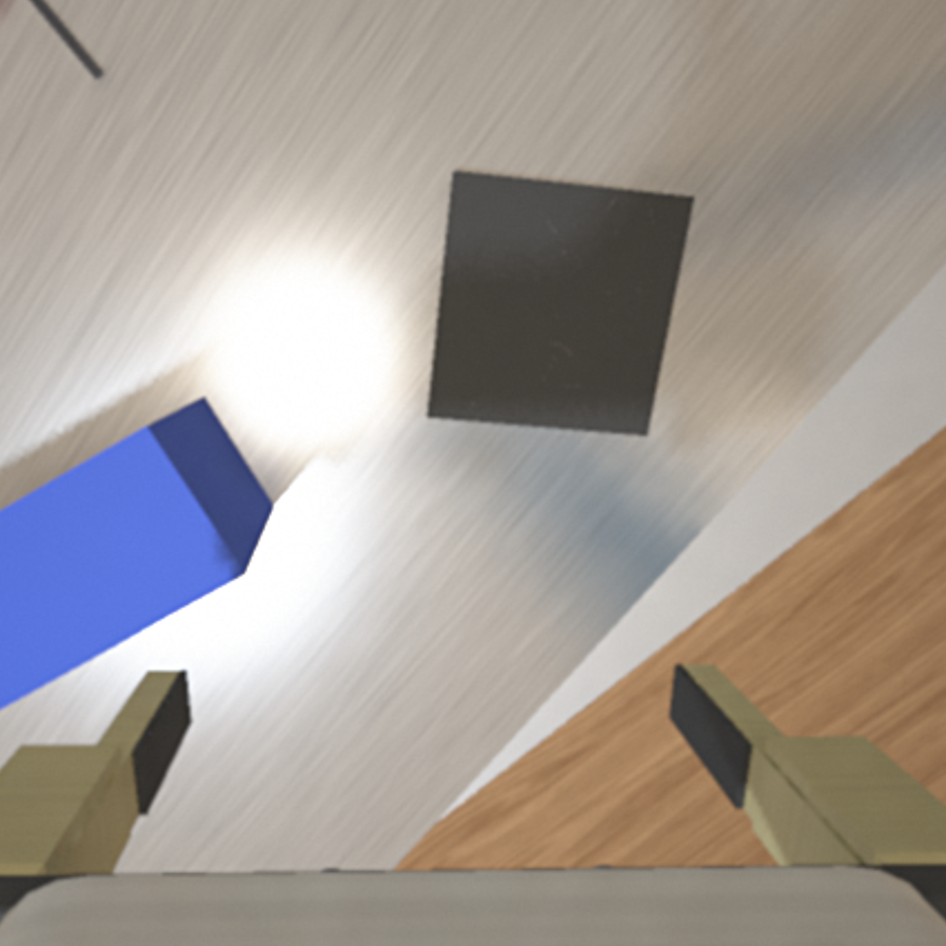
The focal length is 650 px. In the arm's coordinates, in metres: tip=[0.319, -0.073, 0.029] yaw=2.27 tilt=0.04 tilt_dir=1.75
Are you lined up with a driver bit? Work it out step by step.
Driver bit: at (43, 10)
Going straight down, the gripper lands at: (401, 537)
Offset right in the image ~ -0.107 m
Offset up in the image ~ 0.170 m
Image right, in the arm's axes = (cos(yaw), sin(yaw)) = (cos(2.27), sin(2.27)) = (-0.644, 0.765)
Image up, in the arm's axes = (-sin(yaw), cos(yaw)) = (-0.765, -0.644)
Move = offset right * image right + offset up * image up = -0.107 * (-0.644, 0.765) + 0.170 * (-0.765, -0.644) = (-0.061, -0.191) m
Target = tip + move = (0.319, -0.073) + (-0.061, -0.191) = (0.258, -0.264) m
Distance to move = sqrt((-0.061)**2 + (-0.191)**2) = 0.201 m
Lined up (within 0.02 m)? 0.201 >= 0.02, so no
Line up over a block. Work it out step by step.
Block: at (47, 582)
Going straight down, the gripper lands at: (401, 537)
Offset right in the image ~ -0.100 m
Offset up in the image ~ 0.013 m (measured parallel to the ground, though from here the point appears below the landing spot)
Image right, in the arm's axes = (cos(yaw), sin(yaw)) = (cos(2.27), sin(2.27)) = (-0.644, 0.765)
Image up, in the arm's axes = (-sin(yaw), cos(yaw)) = (-0.765, -0.644)
Move = offset right * image right + offset up * image up = -0.100 * (-0.644, 0.765) + 0.013 * (-0.765, -0.644) = (0.054, -0.085) m
Target = tip + move = (0.319, -0.073) + (0.054, -0.085) = (0.373, -0.158) m
Distance to move = sqrt(0.054**2 + (-0.085)**2) = 0.101 m
Lined up already (within 0.02 m)? 0.101 >= 0.02, so no
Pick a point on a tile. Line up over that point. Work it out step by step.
Tile: at (555, 303)
Going straight down, the gripper lands at: (401, 537)
Offset right in the image ~ 0.052 m
Offset up in the image ~ 0.084 m
Image right, in the arm's axes = (cos(yaw), sin(yaw)) = (cos(2.27), sin(2.27)) = (-0.644, 0.765)
Image up, in the arm's axes = (-sin(yaw), cos(yaw)) = (-0.765, -0.644)
Move = offset right * image right + offset up * image up = 0.052 * (-0.644, 0.765) + 0.084 * (-0.765, -0.644) = (-0.098, -0.014) m
Target = tip + move = (0.319, -0.073) + (-0.098, -0.014) = (0.221, -0.087) m
Distance to move = sqrt((-0.098)**2 + (-0.014)**2) = 0.099 m
Lined up already (within 0.02 m)? 0.099 >= 0.02, so no
